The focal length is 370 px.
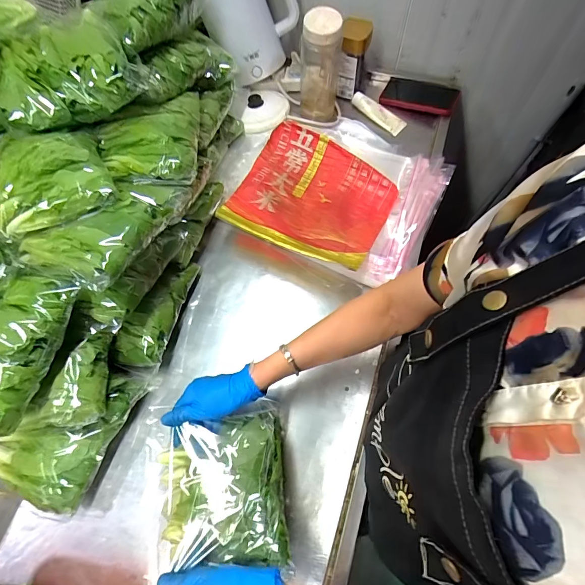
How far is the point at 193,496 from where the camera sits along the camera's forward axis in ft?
1.481

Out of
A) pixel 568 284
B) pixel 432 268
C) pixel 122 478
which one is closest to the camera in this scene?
pixel 568 284

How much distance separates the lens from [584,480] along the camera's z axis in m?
0.181

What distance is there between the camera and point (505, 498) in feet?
0.698

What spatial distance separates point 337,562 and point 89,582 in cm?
33.9

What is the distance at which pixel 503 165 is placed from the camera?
1.107 m

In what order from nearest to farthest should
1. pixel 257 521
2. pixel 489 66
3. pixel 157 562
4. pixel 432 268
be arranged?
pixel 432 268
pixel 257 521
pixel 157 562
pixel 489 66

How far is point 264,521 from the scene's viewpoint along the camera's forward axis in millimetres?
437

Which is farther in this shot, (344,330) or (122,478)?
(122,478)

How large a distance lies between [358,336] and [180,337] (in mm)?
340

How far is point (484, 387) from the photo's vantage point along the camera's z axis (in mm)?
248

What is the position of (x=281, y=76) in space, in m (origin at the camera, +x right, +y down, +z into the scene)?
(-0.028, -0.523, 0.887)

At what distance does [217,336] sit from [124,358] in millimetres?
152

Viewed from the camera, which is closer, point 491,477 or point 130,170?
point 491,477

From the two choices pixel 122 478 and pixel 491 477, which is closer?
pixel 491 477

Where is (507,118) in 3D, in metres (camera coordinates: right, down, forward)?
(0.545, -0.442, 0.926)

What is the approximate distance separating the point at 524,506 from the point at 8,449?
636 millimetres

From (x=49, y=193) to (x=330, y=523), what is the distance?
595 millimetres

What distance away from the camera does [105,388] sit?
53.1cm

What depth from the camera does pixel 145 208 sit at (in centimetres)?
52.4

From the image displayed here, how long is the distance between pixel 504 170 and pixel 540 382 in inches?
43.85

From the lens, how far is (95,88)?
0.513m

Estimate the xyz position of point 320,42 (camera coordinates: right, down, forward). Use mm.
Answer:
(52, -464, 678)
